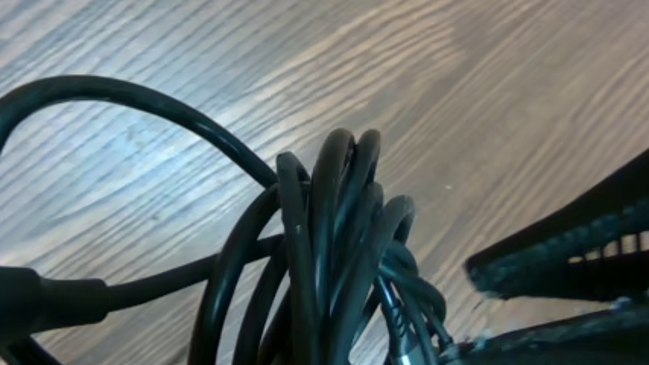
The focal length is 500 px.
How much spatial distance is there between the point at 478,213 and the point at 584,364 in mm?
270

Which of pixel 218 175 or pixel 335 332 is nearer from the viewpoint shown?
pixel 335 332

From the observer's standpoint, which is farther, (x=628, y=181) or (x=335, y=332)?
(x=628, y=181)

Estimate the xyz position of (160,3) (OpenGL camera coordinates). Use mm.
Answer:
(-105, 114, -319)

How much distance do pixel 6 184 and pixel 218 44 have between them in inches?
6.00

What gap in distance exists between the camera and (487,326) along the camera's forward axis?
1.221 feet

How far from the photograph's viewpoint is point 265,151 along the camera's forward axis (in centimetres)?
33.0

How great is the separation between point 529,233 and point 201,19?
262 mm

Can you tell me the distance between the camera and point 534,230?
0.140 m

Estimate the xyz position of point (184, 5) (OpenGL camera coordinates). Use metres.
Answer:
(-0.091, 0.115, -0.324)

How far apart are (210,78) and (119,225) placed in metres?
0.110

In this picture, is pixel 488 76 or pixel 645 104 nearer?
pixel 488 76

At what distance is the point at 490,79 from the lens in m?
0.398

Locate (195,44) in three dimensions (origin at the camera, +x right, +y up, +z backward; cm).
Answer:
(-8.4, 8.9, -32.3)

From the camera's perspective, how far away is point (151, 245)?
0.984 ft

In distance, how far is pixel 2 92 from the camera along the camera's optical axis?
0.928 feet

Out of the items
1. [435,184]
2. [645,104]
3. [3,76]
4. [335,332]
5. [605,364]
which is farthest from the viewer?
[645,104]

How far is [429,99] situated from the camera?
0.377m

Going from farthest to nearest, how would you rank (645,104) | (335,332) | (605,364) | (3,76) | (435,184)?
(645,104) → (435,184) → (3,76) → (605,364) → (335,332)

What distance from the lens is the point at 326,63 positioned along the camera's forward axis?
0.352 m

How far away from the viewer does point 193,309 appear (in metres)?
0.303

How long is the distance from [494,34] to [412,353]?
1.092 feet

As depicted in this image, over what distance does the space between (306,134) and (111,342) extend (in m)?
0.179
